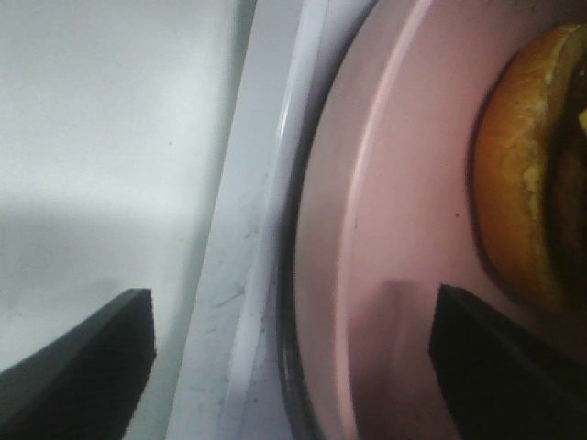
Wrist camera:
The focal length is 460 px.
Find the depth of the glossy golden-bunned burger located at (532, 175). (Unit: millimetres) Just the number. 153
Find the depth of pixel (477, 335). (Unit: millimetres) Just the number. 97
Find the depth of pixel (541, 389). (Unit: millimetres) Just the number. 75
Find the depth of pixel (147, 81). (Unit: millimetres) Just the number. 157
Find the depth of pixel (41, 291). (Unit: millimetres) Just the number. 145
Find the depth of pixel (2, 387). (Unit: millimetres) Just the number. 73
